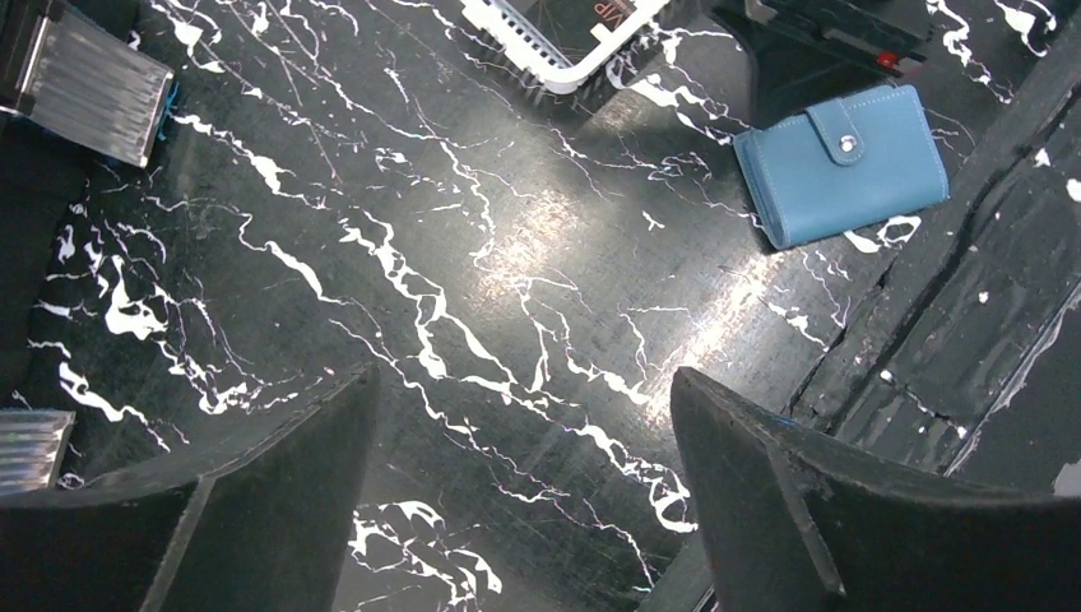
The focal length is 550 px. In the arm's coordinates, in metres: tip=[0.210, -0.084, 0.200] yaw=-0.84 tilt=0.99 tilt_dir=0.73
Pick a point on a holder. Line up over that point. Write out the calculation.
Holder: at (841, 172)
Going straight down, the gripper lands at: (526, 374)
Error right in the image ≈ 0.186 m
Error up in the image ≈ 0.119 m
Image right, in the arm's axes = (cos(yaw), sin(yaw)) = (cos(-0.84), sin(-0.84)) = (0.667, -0.745)
Image up, in the arm's axes = (-sin(yaw), cos(yaw)) = (0.745, 0.667)
Move = error right × image right + error up × image up = 0.186 × (0.667, -0.745) + 0.119 × (0.745, 0.667) = (0.213, -0.059) m
Target = tip + move = (0.210, -0.084) + (0.213, -0.059) = (0.423, -0.143) m
Distance to move = √(0.213² + (-0.059)²) = 0.221 m
Already lined up (within 0.02 m)? 0.221 ≥ 0.02, so no
